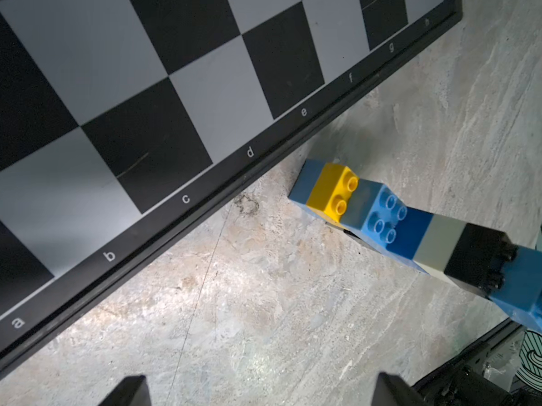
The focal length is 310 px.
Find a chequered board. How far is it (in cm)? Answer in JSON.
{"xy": [48, 77], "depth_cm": 10.7}
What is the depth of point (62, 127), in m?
0.112
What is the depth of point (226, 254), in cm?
20.9
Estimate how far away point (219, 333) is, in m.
0.220
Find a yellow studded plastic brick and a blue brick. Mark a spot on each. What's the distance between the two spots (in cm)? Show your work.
Yellow studded plastic brick: at (336, 185), depth ~ 20.3 cm
Blue brick: at (412, 229), depth ~ 20.4 cm
Gap across the image ~ 5.8 cm
Depth gap = 20.4 - 20.3 = 0.1 cm
Straight-line distance = sqrt(gap across the image**2 + depth gap**2) = sqrt(5.8**2 + 0.1**2) = 5.8 cm
